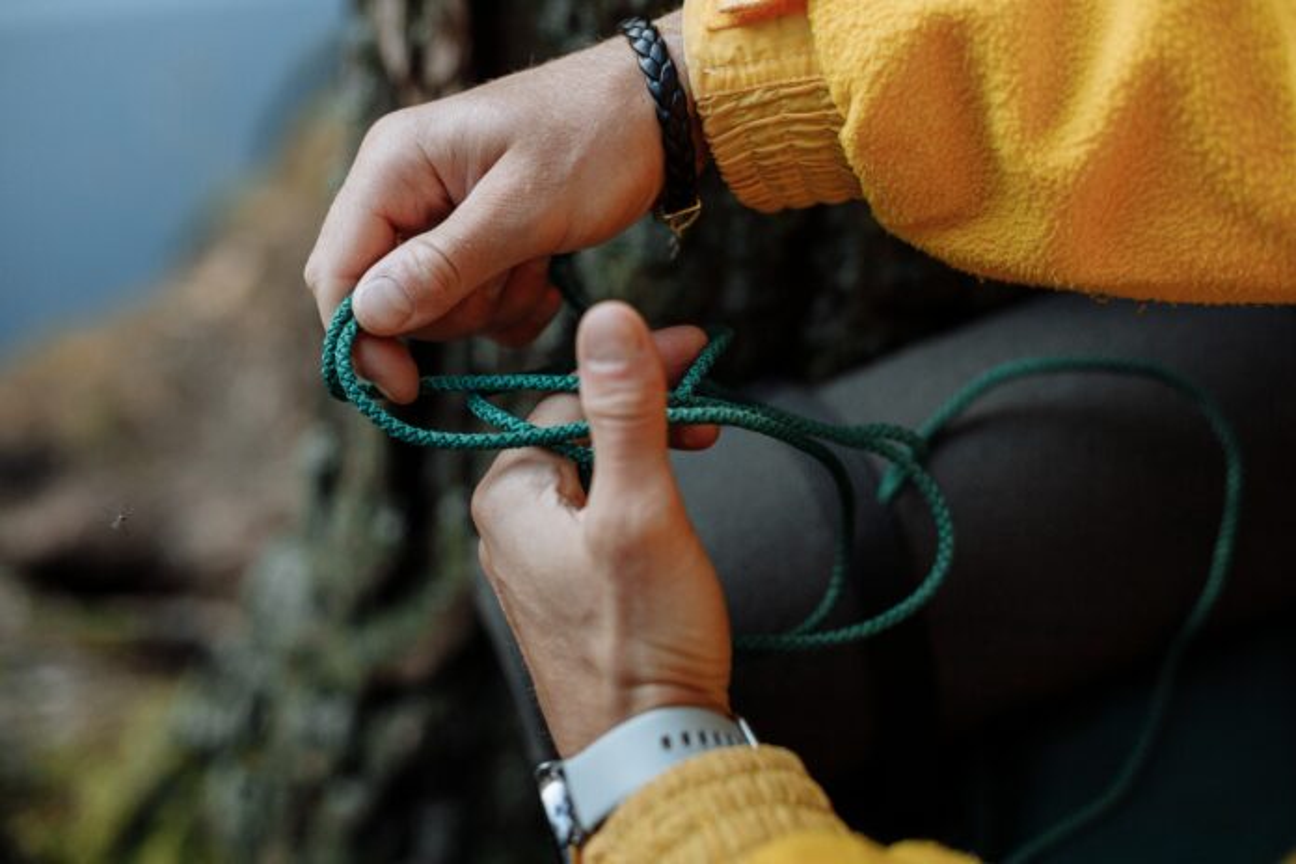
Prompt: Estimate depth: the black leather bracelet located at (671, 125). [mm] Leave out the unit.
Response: 572

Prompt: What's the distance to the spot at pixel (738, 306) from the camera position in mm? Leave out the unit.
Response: 745

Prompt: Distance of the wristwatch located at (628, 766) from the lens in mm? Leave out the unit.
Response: 493

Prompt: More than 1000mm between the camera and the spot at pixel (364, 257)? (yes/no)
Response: no

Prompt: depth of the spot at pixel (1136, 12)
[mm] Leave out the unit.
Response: 520

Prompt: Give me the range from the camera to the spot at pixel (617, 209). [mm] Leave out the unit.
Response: 574

